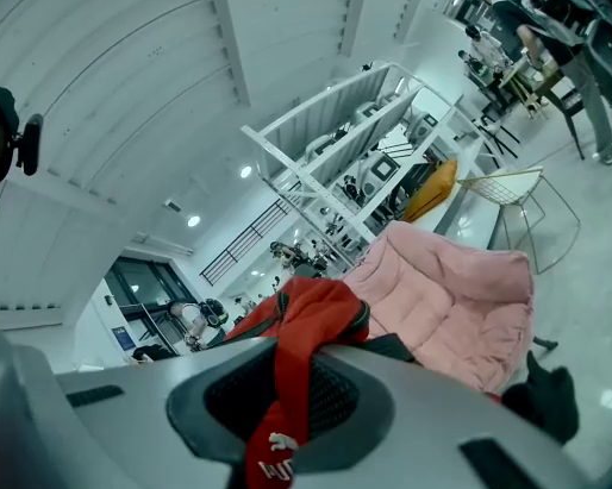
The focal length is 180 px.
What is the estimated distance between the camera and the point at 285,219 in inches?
263.31

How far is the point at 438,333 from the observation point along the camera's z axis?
0.670 meters

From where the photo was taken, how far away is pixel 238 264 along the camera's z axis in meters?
6.140

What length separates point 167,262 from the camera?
5.479m

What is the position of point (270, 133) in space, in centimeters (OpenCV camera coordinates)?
(-22.9, -77.5, 113.3)

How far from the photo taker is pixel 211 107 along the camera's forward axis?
58.63 inches

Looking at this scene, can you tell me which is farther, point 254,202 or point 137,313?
point 254,202

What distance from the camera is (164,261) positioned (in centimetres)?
530.9

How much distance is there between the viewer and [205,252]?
241.40 inches

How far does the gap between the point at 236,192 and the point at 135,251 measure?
4.077 meters

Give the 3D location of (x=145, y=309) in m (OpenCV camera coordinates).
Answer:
(-3.691, 1.524, 3.091)

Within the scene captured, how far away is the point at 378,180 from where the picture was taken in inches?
50.65

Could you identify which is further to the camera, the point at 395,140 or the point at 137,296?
the point at 395,140

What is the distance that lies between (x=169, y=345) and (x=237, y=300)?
9.174 ft

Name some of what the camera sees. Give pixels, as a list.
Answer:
- pink seat (454, 307)
- red strap (298, 392)

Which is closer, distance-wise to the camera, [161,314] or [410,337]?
[410,337]

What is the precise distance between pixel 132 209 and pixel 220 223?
5170 mm

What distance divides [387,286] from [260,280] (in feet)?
18.100
